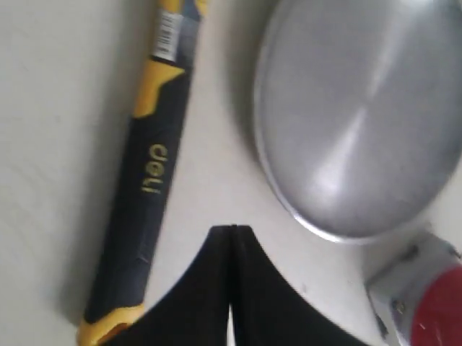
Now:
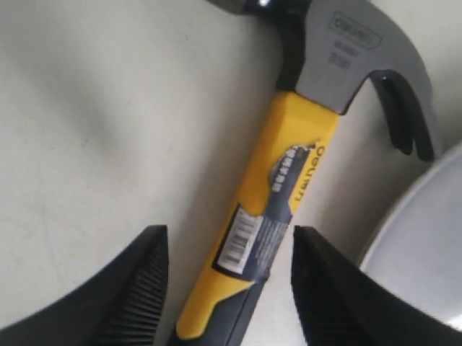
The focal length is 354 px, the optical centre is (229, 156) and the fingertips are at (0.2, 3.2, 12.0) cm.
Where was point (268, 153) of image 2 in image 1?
out of view
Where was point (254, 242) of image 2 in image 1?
[177, 36]
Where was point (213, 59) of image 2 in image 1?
out of view
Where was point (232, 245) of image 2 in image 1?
[159, 38]
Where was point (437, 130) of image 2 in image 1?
out of view
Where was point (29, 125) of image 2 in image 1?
out of view
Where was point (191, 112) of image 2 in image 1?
out of view
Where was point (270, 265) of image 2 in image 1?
[192, 58]
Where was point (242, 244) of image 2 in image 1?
[167, 36]
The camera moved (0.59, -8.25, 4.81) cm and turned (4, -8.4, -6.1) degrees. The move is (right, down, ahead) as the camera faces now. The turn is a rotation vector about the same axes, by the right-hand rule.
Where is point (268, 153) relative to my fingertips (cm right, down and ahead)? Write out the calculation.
Same point in image 1: out of view, so can't triangulate
Estimated depth ≈ 13.0 cm
Right of the camera = (x - centre x) · depth / focal length = (268 - 229) · 13.0 / 354 = 1.4 cm
Down from the camera = (y - centre y) · depth / focal length = (153 - 156) · 13.0 / 354 = -0.1 cm
Offset = (right, down, depth) - fingertips = (1.4, -0.1, 13.0) - (0.2, 3.2, 12.0) = (1.2, -3.3, 1.0) cm
Would closing now pinch that exact spot? no
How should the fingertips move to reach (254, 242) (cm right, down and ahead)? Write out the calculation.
Same point in image 1: (177, 36)
Lens distortion: small
Corrected for the turn = (177, 36) rotated by (-4, 8.4, 6.1) degrees = (241, 62)
Disparity in y = 62 - 242 = -180 px
Pixels from centre = 62 - 156 = -94 px
Depth = (focal length · move down - pixels from centre · move ahead) / disparity = (354 · (-8.25) - (-94) · 4.81) / (-180) = (-2920.5 - (-452.14)) / (-180) = -2468.36 / (-180) = 13.7 cm
Right of the camera = (x - centre x) · depth / focal length = (254 - 229) · 13.7 / 354 = 1.0 cm
Down from the camera = (y - centre y) · depth / focal length = (242 - 156) · 13.7 / 354 = 3.3 cm
Offset = (right, down, depth) - fingertips = (1.0, 3.3, 13.7) - (0.2, 3.2, 12.0) = (0.8, 0.1, 1.7) cm
Would closing now pinch that exact spot? no
